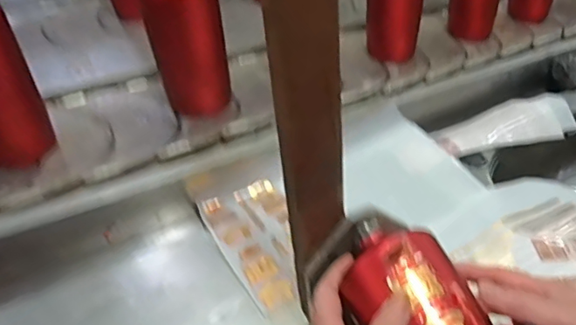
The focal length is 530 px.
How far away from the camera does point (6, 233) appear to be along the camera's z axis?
57.3cm

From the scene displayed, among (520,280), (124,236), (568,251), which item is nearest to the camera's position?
(520,280)

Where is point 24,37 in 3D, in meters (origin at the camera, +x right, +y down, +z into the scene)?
(-0.359, -0.176, 0.879)

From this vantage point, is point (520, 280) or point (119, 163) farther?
point (119, 163)

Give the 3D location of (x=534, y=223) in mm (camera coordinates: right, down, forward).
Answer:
(275, 68, 542)

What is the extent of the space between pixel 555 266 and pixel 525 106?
1.022 feet

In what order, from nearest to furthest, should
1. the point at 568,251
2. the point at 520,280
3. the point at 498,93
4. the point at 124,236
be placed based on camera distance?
1. the point at 520,280
2. the point at 568,251
3. the point at 124,236
4. the point at 498,93

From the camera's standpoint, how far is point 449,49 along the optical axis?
2.710ft

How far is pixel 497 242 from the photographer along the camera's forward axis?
53.1cm

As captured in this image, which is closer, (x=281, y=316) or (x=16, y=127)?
(x=281, y=316)

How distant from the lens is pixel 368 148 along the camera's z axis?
654mm

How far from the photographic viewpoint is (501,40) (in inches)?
32.87

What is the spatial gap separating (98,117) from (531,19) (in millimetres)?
700

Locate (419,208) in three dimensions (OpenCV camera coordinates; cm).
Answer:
(15.4, 5.4, 59.6)

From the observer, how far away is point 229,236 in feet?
1.92

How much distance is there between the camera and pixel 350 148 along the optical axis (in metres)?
0.66

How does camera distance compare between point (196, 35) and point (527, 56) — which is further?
point (527, 56)

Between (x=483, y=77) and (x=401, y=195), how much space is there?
27.3 cm

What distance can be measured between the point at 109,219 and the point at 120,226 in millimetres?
12

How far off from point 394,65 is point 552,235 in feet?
1.19

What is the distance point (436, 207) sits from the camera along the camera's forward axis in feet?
1.94

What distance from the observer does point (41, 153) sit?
0.67 metres

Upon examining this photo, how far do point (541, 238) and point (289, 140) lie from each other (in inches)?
12.71
